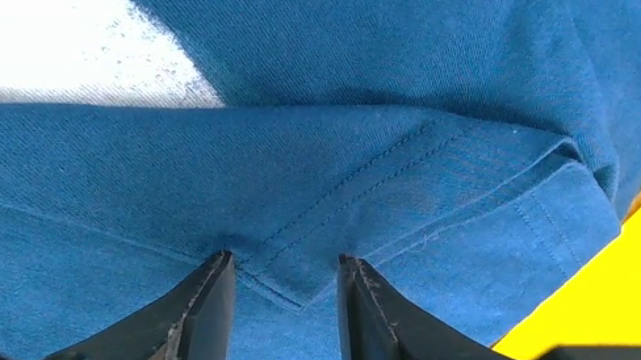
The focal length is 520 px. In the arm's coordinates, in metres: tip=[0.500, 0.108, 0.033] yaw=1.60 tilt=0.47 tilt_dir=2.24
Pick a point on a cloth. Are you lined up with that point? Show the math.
Cloth: pixel (455, 78)
Where the gripper would land: (282, 262)
Error right in the picture ≈ 0.053 m
Error up in the picture ≈ 0.047 m
Picture right, in the arm's axes = (cos(yaw), sin(yaw)) = (cos(1.60), sin(1.60)) = (-0.029, 1.000)
Picture up, in the arm's axes = (-sin(yaw), cos(yaw)) = (-1.000, -0.029)
Move = error right * picture right + error up * picture up = 0.053 * (-0.029, 1.000) + 0.047 * (-1.000, -0.029) = (-0.049, 0.052) m
New position = tip + move = (0.500, 0.108) + (-0.049, 0.052) = (0.451, 0.160) m
Distance to move = sqrt((-0.049)^2 + 0.052^2) = 0.071 m
Lined up (within 0.02 m)? 0.071 >= 0.02, so no
